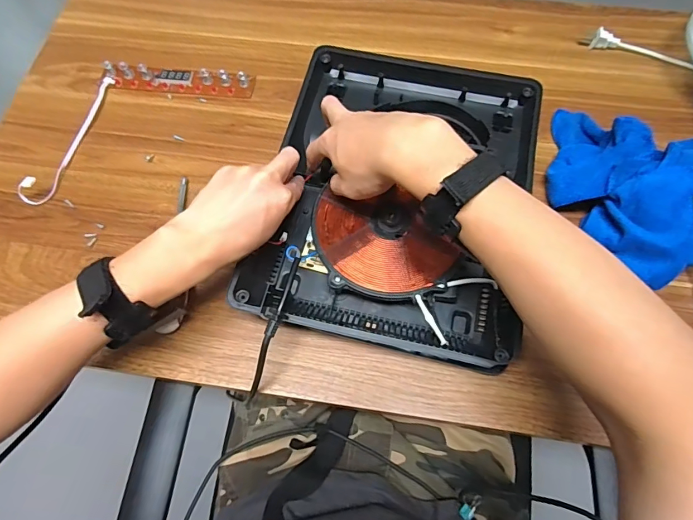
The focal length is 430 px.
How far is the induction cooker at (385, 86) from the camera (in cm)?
47.3
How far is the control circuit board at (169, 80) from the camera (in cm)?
57.2
